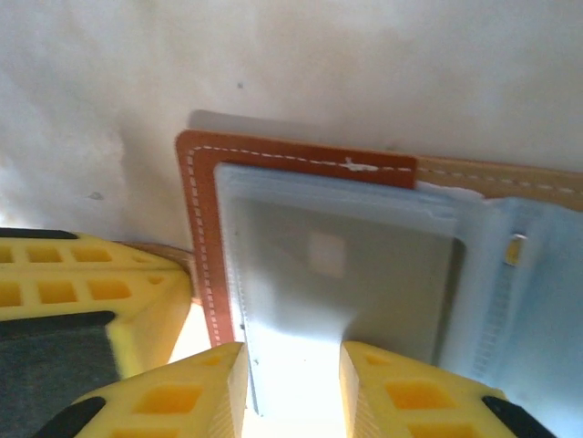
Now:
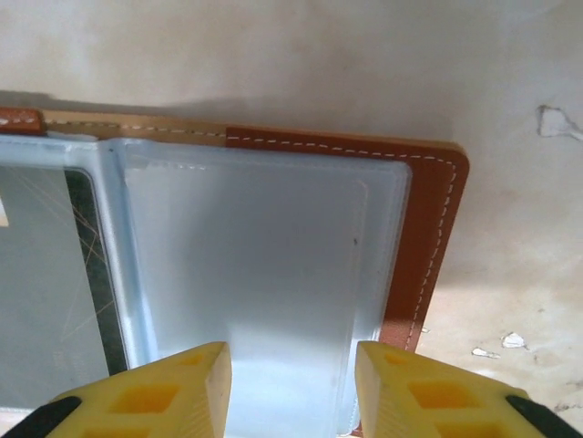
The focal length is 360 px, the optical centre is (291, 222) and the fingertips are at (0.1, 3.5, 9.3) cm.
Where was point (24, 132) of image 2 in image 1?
[390, 182]
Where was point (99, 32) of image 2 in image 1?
[535, 62]
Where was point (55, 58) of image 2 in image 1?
[454, 97]
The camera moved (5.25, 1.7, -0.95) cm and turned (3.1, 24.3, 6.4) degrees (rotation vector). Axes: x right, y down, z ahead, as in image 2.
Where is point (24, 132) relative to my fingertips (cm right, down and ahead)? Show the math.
Same point in image 1: (390, 182)
Lens distortion: small
Without the rotation = (390, 182) rotated by (-3.1, -24.3, -6.4) degrees = (231, 201)
Disparity in x = 231 - 24 = 207 px
Pixels from centre = 231 - 291 = -60 px
Depth = (focal length * move right - pixels from centre * move ahead) / disparity = (360 * 5.25 - (-60) * (-0.95)) / 207 = (1890 - 57) / 207 = 1833 / 207 = 8.9 cm
Right of the camera = (x - centre x) * depth / focal length = (24 - 291) * 8.9 / 360 = -6.6 cm
Down from the camera = (y - centre y) * depth / focal length = (132 - 222) * 8.9 / 360 = -2.2 cm
Offset = (right, down, depth) - fingertips = (-6.6, -2.2, 8.9) - (0.1, 3.5, 9.3) = (-6.7, -5.7, -0.4) cm
Between the fingers? no
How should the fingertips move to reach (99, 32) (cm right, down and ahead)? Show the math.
Same point in image 1: (535, 62)
Lens distortion: small
Without the rotation = (535, 62) rotated by (-3.1, -24.3, -6.4) degrees = (337, 93)
Disparity in x = 337 - 99 = 238 px
Pixels from centre = 337 - 291 = 46 px
Depth = (focal length * move right - pixels from centre * move ahead) / disparity = (360 * 5.25 - 46 * (-0.95)) / 238 = (1890 - (-43.7)) / 238 = 1933.7 / 238 = 8.1 cm
Right of the camera = (x - centre x) * depth / focal length = (99 - 291) * 8.1 / 360 = -4.3 cm
Down from the camera = (y - centre y) * depth / focal length = (32 - 222) * 8.1 / 360 = -4.3 cm
Offset = (right, down, depth) - fingertips = (-4.3, -4.3, 8.1) - (0.1, 3.5, 9.3) = (-4.4, -7.8, -1.2) cm
Between the fingers? no
